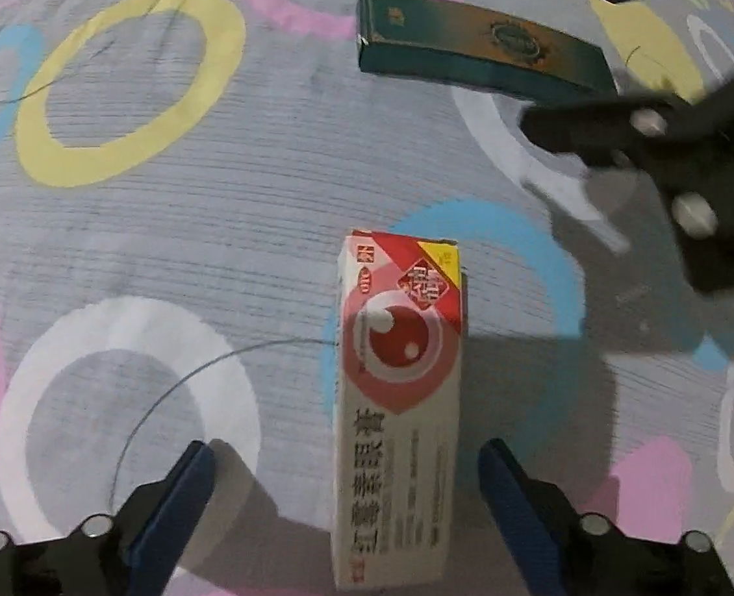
How far away does the spot at pixel (5, 376) sit from the point where this was shot? Tell me briefly.
Approximately 0.100 metres.
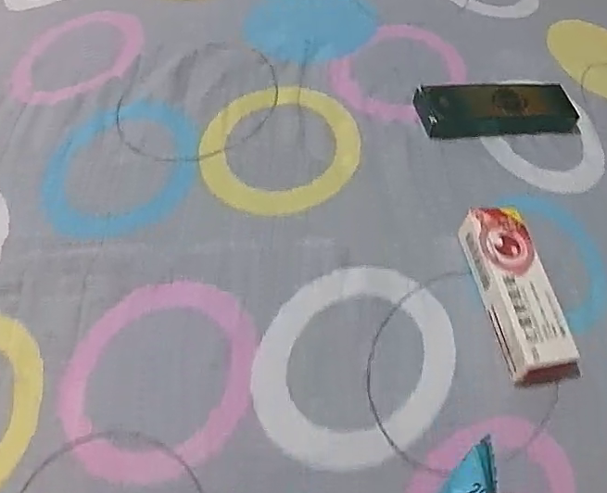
How far away does the spot at pixel (368, 355) sit from the point where this was shot? Tell me briefly.
Approximately 0.286 metres.
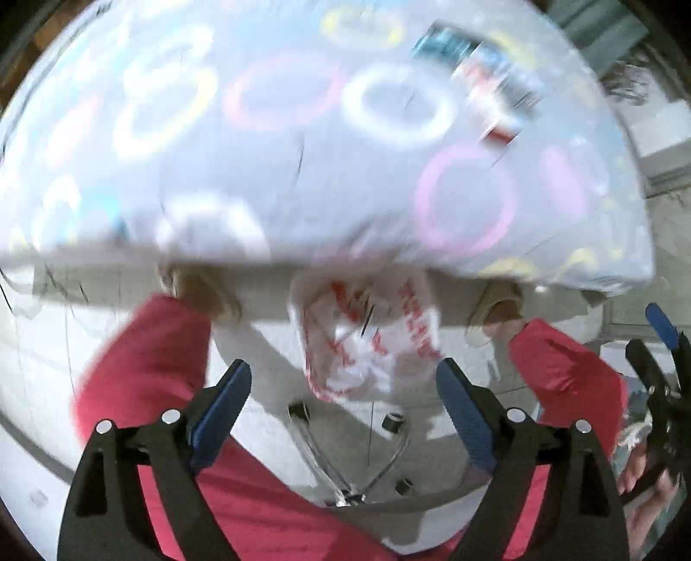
How far away does the spot at pixel (311, 224) sit from the point where this was shot? Tell me briefly.
Approximately 0.181 metres.
